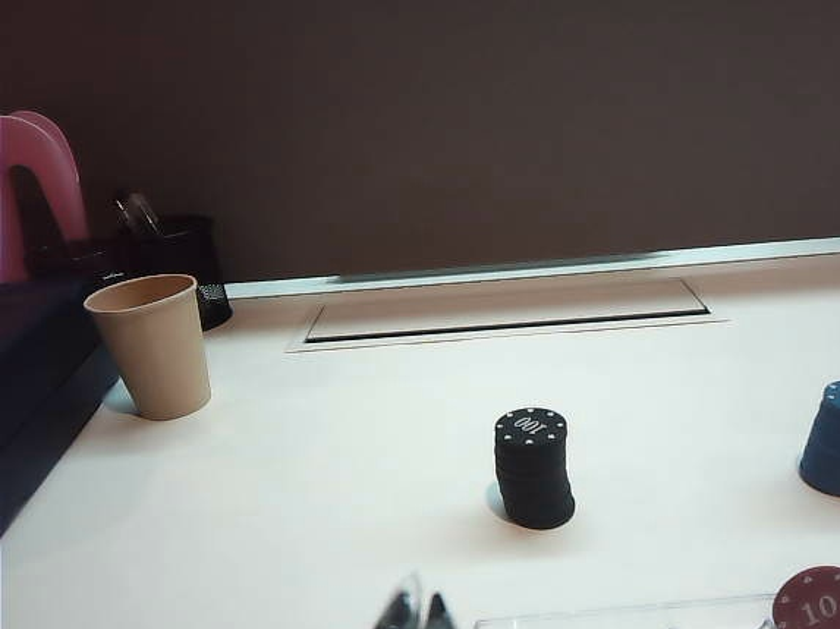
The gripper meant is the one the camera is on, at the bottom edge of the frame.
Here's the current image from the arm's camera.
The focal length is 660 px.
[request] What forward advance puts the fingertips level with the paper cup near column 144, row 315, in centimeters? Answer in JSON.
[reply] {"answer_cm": 34.3}
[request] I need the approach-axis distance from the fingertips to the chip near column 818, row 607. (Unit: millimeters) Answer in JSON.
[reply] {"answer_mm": 119}
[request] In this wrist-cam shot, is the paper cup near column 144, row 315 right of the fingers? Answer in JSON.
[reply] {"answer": false}
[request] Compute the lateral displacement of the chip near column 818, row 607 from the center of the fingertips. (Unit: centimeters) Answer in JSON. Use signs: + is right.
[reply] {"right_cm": 14.1}
